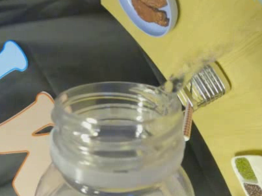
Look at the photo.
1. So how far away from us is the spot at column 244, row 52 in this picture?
12.3 inches
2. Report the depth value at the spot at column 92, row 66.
28.2 inches
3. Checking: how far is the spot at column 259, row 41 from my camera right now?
10.7 inches
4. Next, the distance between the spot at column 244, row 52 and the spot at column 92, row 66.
20.1 inches
